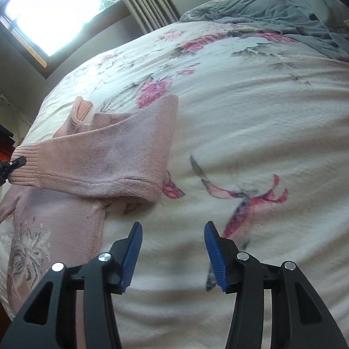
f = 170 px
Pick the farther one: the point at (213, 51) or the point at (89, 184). the point at (213, 51)
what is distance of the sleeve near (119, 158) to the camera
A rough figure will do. 0.22 metres
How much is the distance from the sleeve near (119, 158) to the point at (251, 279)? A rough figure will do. 0.21 metres
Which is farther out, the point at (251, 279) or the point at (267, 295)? the point at (267, 295)
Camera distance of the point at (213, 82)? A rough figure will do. 0.21 metres
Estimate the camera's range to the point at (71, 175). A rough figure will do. 0.24 metres
